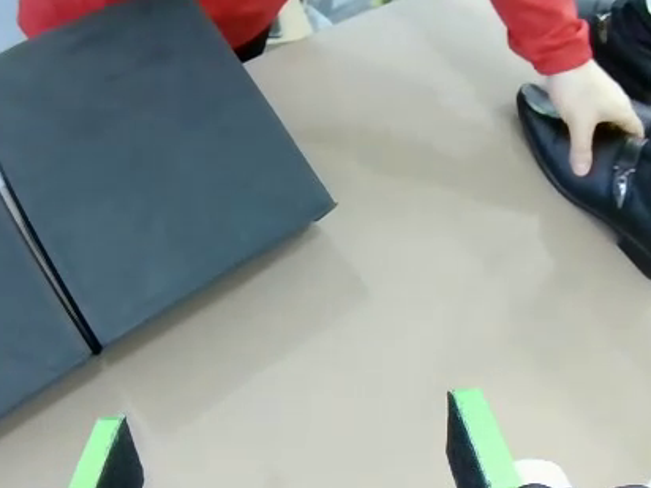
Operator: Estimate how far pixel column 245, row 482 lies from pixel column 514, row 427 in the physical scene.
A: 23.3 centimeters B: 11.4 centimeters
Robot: A
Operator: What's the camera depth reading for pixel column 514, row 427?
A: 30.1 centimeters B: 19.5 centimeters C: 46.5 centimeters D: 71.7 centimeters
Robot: C
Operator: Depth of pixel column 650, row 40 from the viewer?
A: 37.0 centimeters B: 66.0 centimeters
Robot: B
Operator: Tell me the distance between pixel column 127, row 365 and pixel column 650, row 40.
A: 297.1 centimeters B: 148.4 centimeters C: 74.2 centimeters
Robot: C
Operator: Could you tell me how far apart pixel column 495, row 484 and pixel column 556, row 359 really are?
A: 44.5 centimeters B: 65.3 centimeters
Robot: A
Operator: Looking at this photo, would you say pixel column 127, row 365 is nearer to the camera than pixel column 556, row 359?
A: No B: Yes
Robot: B
